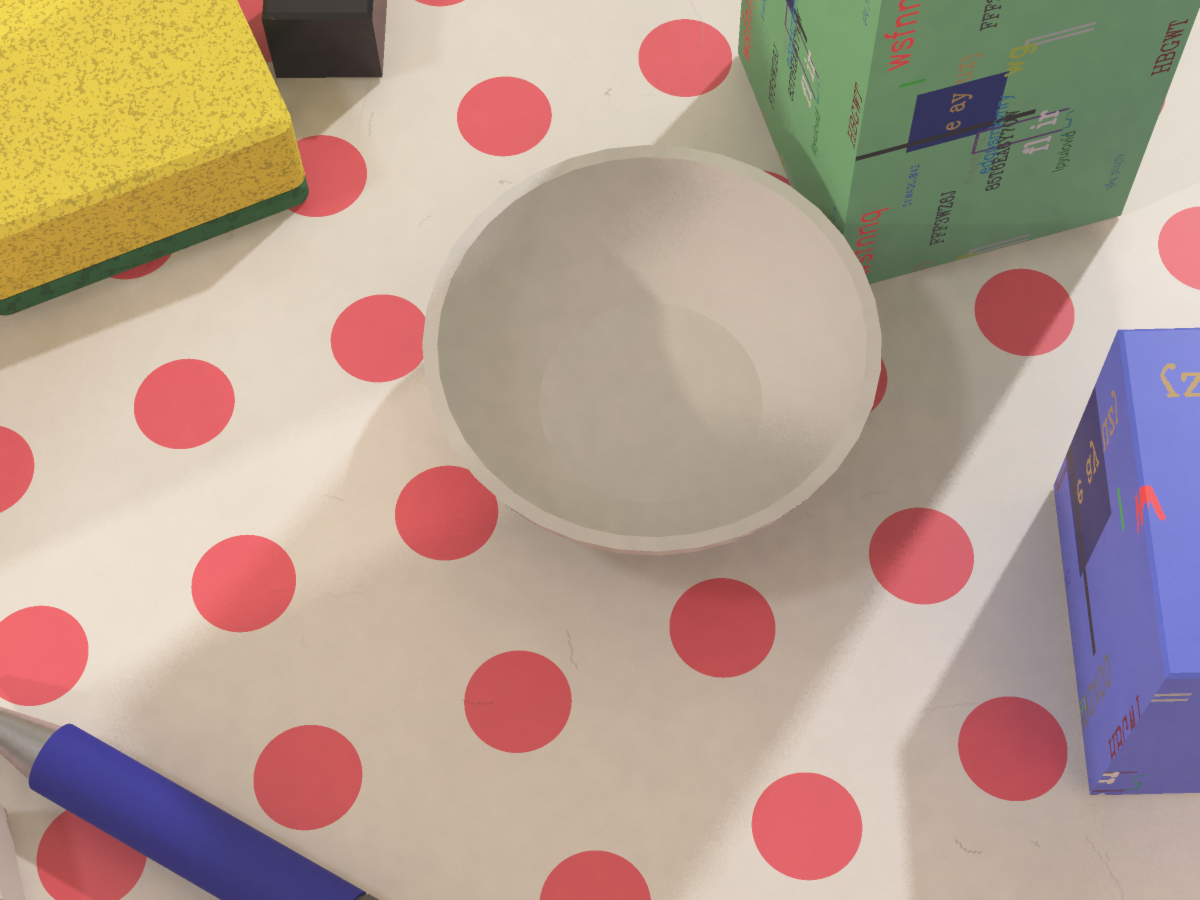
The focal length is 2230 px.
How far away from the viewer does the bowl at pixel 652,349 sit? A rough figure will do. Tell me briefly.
Around 48 centimeters.

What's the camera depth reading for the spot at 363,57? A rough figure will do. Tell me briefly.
Depth: 51 centimeters.

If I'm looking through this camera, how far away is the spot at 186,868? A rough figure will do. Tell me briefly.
Maybe 42 centimeters.

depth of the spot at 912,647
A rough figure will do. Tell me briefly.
Its depth is about 45 centimeters.

